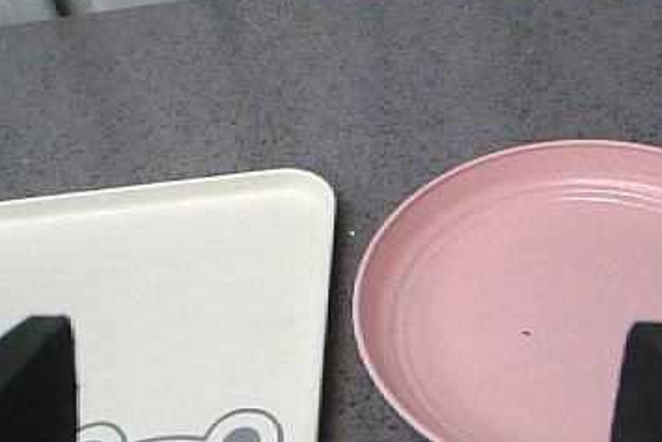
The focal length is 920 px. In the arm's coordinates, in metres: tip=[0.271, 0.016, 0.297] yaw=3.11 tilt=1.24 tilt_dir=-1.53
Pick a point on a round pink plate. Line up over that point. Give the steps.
Round pink plate: at (506, 282)
Going straight down, the gripper lands: below the image
Offset right in the image ≈ 0.032 m
Offset up in the image ≈ 0.224 m
Image right, in the arm's axes = (cos(yaw), sin(yaw)) = (cos(3.11), sin(3.11)) = (-1.000, 0.032)
Image up, in the arm's axes = (-sin(yaw), cos(yaw)) = (-0.032, -1.000)
Move = offset right × image right + offset up × image up = 0.032 × (-1.000, 0.032) + 0.224 × (-0.032, -1.000) = (-0.039, -0.223) m
Target = tip + move = (0.271, 0.016) + (-0.039, -0.223) = (0.232, -0.207) m
Length of the move = √((-0.039)² + (-0.223)²) = 0.226 m
Lined up already (within 0.02 m)? 0.226 ≥ 0.02, so no
